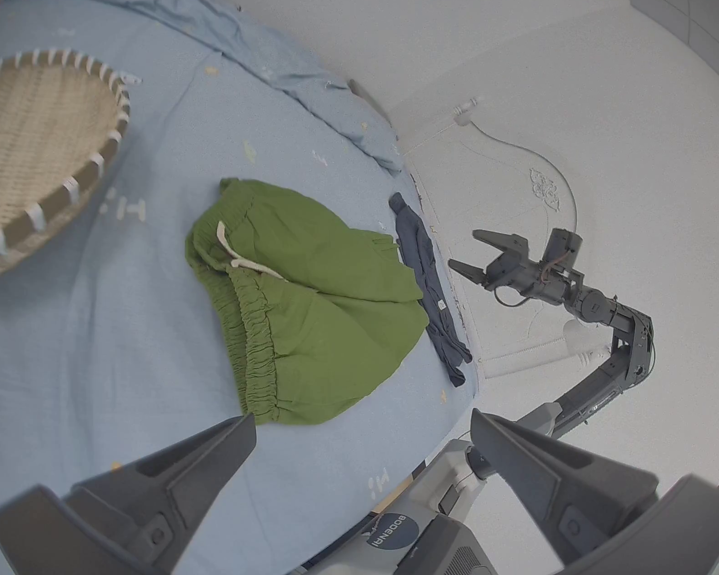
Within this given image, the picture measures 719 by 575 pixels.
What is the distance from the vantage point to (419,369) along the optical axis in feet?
1.632

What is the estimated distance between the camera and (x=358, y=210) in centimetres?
55.6

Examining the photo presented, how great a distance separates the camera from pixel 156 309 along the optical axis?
16.9 cm

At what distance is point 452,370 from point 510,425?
61.2cm

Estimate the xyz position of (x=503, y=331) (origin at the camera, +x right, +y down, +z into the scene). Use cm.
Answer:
(59.3, 17.8, 86.6)

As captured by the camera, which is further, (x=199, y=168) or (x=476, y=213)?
(x=476, y=213)

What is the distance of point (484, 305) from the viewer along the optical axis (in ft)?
3.048

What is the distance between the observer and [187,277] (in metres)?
0.203

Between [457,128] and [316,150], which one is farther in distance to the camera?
[457,128]

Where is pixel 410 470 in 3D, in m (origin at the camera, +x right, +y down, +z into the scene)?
(0.090, 0.324, 0.342)

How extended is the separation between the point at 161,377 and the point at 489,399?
1058 millimetres

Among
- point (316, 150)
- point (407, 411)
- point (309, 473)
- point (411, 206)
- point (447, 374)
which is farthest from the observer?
point (411, 206)

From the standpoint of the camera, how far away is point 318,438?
9.53 inches

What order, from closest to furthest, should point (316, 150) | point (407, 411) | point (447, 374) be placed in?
point (407, 411) < point (316, 150) < point (447, 374)

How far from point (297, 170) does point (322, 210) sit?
14.9cm

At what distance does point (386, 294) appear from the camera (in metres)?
0.452

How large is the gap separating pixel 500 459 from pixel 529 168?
4.023ft

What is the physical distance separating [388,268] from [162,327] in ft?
1.403

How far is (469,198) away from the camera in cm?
102.1

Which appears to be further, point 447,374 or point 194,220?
point 447,374

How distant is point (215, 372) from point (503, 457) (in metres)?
0.227

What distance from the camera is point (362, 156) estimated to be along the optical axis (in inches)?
29.44

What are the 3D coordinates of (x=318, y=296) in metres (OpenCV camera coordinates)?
(-0.047, 0.010, 0.270)
